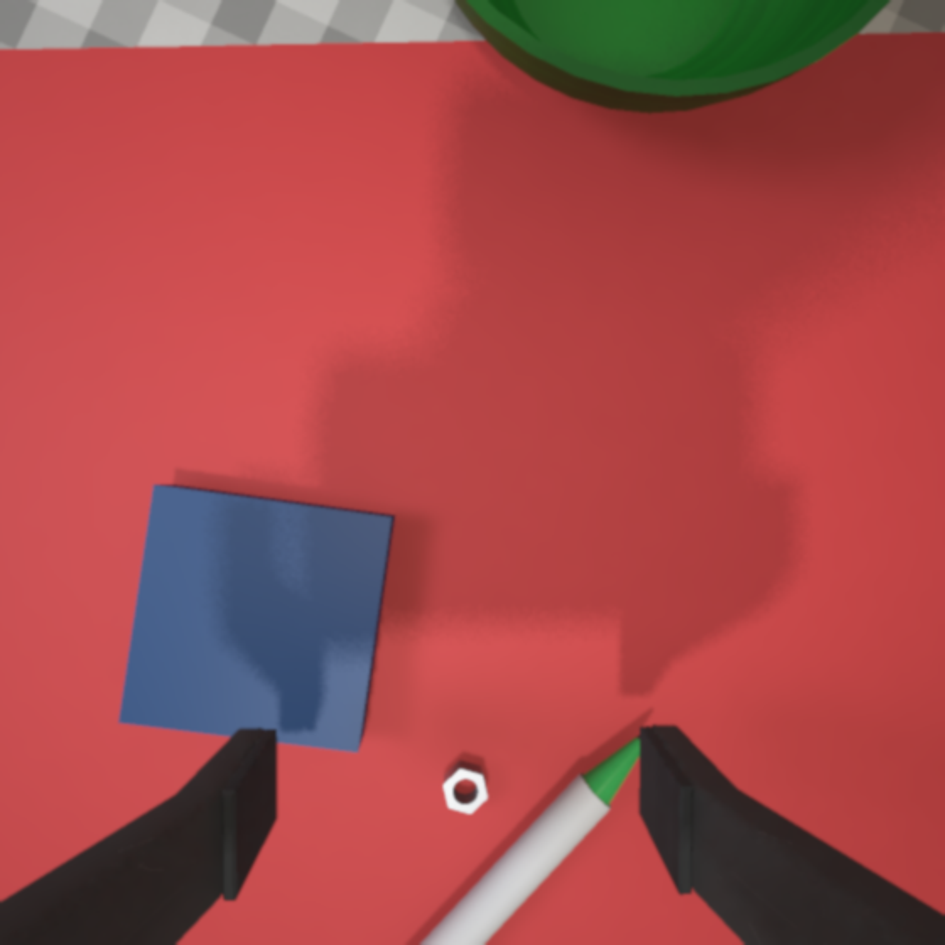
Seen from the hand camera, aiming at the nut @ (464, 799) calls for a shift down.
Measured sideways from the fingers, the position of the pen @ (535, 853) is 0.018 m right.
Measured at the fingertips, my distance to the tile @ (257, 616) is 0.058 m.
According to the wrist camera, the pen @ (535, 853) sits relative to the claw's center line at 0.031 m down.
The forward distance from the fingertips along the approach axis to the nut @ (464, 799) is 0.027 m.
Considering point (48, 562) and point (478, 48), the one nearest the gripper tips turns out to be point (48, 562).
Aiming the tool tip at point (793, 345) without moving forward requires 0.086 m right and 0.091 m up.
